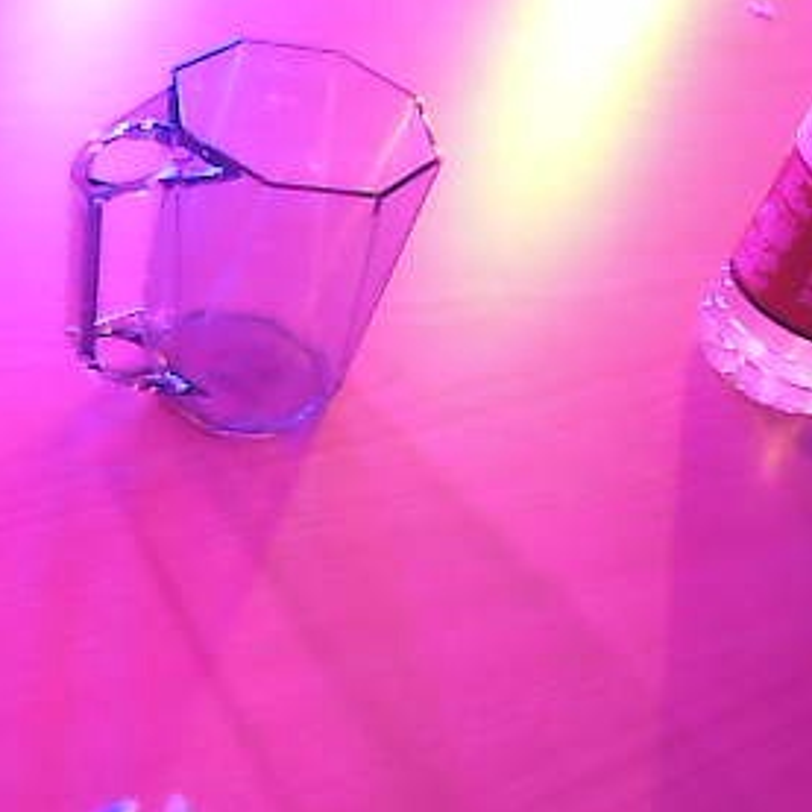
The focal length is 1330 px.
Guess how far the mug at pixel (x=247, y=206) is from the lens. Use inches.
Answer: 14.0 in
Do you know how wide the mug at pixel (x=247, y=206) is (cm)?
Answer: 9.7 cm
